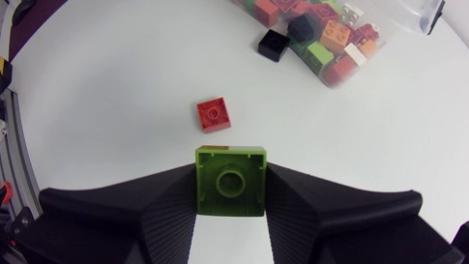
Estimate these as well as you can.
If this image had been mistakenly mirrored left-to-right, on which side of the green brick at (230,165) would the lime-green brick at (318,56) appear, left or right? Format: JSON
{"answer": "left"}
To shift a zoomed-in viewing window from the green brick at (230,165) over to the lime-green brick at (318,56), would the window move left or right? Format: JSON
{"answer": "right"}
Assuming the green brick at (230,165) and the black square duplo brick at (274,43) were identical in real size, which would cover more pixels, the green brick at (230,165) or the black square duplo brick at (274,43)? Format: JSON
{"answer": "the green brick"}
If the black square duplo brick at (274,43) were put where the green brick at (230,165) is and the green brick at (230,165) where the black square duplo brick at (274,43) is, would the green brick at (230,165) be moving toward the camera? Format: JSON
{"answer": "no"}
